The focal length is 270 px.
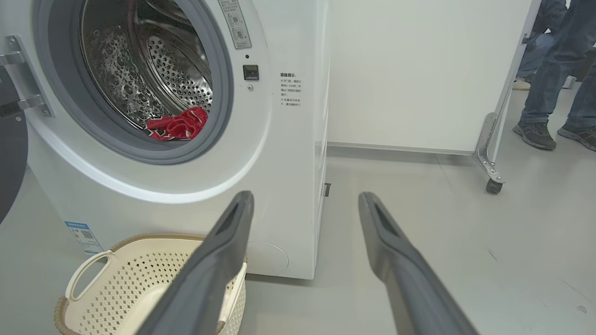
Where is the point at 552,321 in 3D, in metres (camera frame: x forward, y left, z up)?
(0.484, -0.477, -0.288)

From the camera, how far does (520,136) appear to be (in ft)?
3.962

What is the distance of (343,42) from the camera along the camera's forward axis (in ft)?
2.650

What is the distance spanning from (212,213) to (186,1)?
0.315 meters

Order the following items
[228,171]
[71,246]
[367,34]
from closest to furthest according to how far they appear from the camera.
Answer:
[228,171], [71,246], [367,34]

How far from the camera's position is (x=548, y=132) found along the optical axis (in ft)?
3.810

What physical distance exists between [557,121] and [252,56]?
172.3 centimetres

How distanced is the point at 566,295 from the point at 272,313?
1.952 ft

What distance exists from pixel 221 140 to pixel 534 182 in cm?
102.1

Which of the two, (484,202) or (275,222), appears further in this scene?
(484,202)

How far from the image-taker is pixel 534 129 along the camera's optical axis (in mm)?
1176

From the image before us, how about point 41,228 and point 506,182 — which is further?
point 506,182

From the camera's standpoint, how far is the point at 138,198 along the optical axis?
46.5 centimetres

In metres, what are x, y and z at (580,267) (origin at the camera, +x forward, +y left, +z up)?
(0.587, -0.638, -0.227)

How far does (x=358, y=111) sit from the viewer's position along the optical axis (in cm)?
91.5

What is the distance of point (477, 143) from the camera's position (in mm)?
920

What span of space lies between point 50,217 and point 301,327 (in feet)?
2.502

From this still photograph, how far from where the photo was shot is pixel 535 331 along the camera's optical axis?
47.0 centimetres

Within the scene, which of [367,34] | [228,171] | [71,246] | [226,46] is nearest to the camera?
[226,46]

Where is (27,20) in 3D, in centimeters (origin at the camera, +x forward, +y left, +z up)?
(34.5, 36.5, 20.0)

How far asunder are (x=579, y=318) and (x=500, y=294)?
0.454 ft

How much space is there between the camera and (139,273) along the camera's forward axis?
1.675 ft
